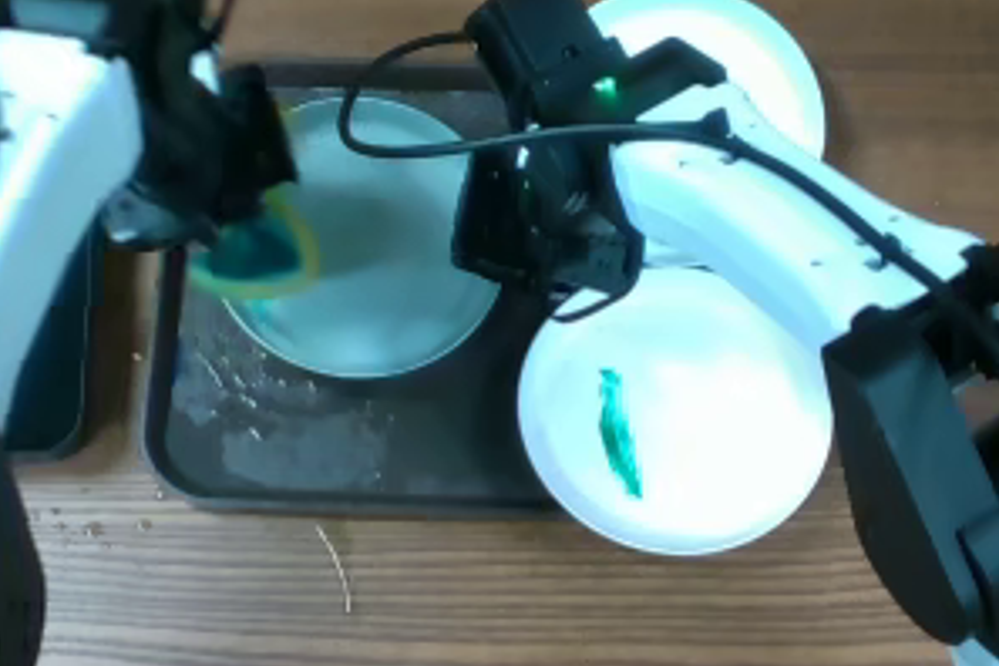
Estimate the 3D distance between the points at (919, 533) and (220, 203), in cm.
40.1
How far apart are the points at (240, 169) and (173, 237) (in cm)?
5.2
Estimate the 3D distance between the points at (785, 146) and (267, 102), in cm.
28.4
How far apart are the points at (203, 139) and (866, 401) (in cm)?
35.8
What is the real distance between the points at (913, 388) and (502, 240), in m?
0.369
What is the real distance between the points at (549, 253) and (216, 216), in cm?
17.9
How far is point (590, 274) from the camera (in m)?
0.856
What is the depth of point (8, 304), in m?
0.519
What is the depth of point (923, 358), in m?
0.511
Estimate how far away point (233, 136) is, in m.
0.770
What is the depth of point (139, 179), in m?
0.729
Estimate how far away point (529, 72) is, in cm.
76.2
